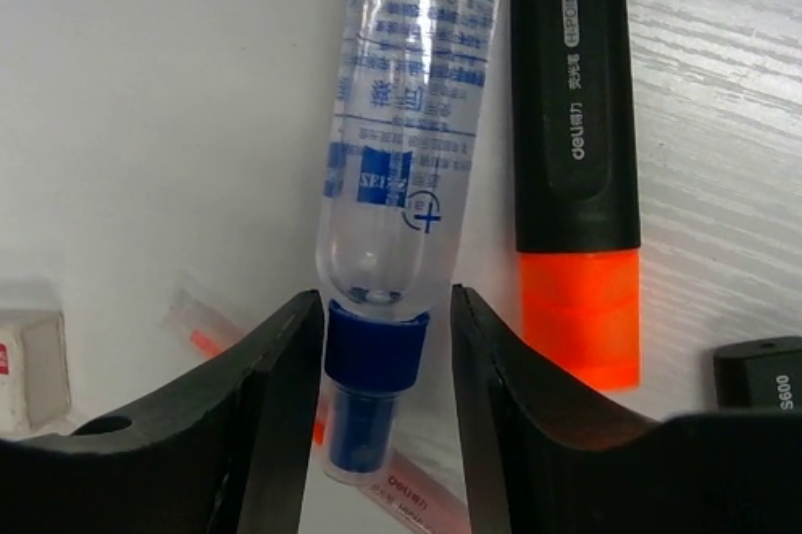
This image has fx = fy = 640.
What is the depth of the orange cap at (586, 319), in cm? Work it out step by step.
True size ≈ 2.5 cm
Edge pixels: (523, 319), (638, 319)
Size in pixels = 638 - 523 = 115 px
Depth = focal length · true size / size in pixels = 640 · 2.5 / 115 = 13.9 cm
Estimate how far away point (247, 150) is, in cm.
16.2
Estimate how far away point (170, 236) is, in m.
0.167
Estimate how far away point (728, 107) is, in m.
0.144
